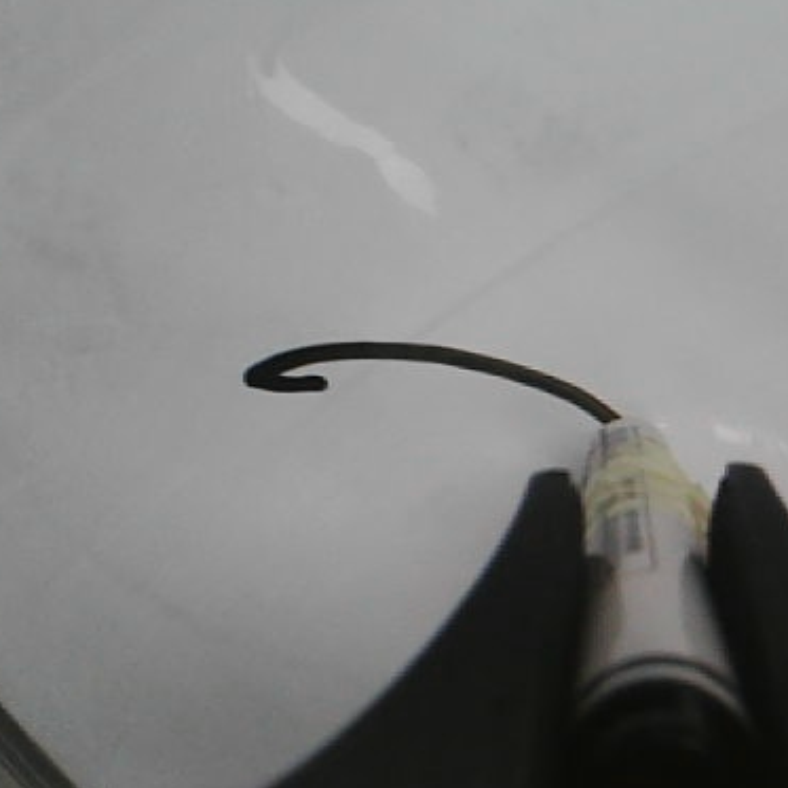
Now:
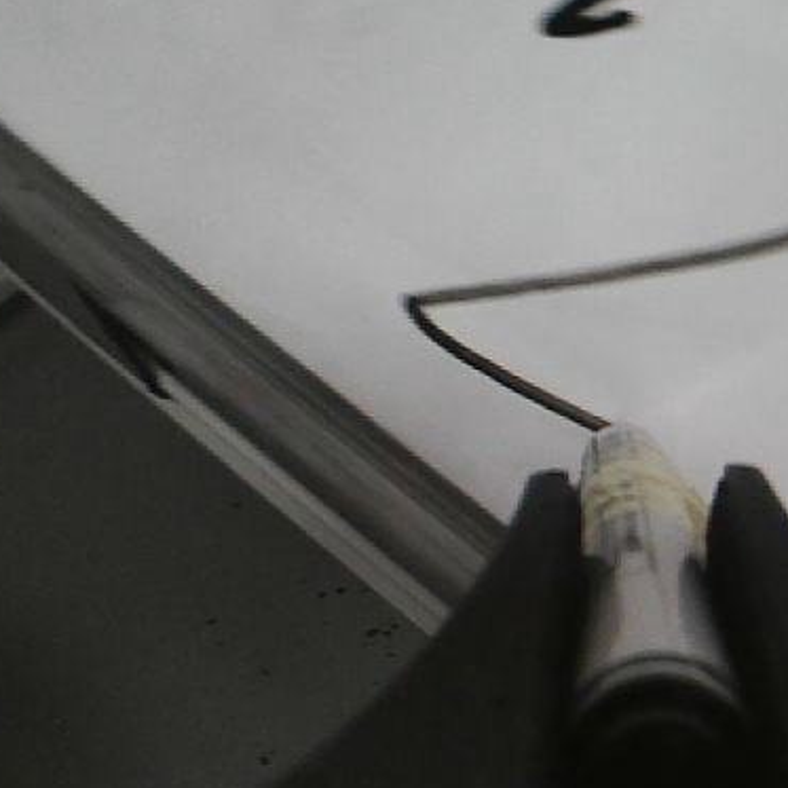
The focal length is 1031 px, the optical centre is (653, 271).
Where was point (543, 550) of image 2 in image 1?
on the gripper
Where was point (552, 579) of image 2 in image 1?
on the gripper
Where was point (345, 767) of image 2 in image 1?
on the gripper
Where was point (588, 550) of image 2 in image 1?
on the gripper
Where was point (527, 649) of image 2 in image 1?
on the gripper
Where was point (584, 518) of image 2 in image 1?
on the gripper
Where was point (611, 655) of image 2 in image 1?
on the gripper
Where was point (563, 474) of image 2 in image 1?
on the gripper
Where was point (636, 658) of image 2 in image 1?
on the gripper
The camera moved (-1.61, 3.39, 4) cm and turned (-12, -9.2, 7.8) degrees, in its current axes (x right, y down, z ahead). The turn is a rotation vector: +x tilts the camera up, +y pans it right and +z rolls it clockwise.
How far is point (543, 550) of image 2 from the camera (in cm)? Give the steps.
Match in image 1: it moves with the camera, so can't triangulate
Depth by eye ≈ 9.3 cm
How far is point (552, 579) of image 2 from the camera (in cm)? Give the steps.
Match in image 1: it moves with the camera, so can't triangulate
Depth by eye ≈ 8.8 cm
